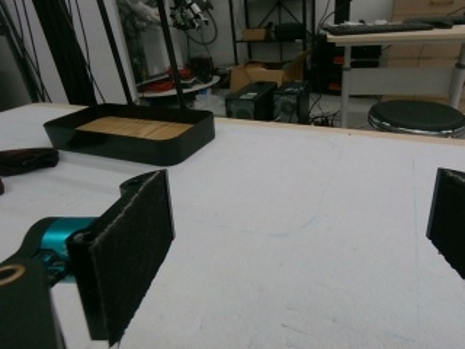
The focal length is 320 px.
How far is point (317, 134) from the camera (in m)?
0.385
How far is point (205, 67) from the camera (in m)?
2.985
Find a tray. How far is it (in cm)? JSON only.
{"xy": [118, 138], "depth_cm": 33.7}
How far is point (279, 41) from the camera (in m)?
2.858
